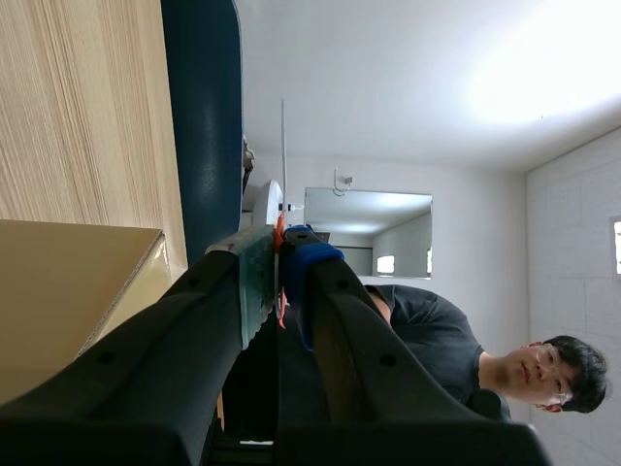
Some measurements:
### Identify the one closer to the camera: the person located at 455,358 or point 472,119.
The person located at 455,358 is closer.

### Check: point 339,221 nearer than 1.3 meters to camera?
No

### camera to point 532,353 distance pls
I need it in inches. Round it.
It's roughly 37 inches from the lens.

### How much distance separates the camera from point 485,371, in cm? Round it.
Maybe 101 centimeters.

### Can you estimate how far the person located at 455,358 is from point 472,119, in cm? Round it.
The distance is about 145 centimeters.

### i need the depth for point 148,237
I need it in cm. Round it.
Estimated at 20 centimeters.

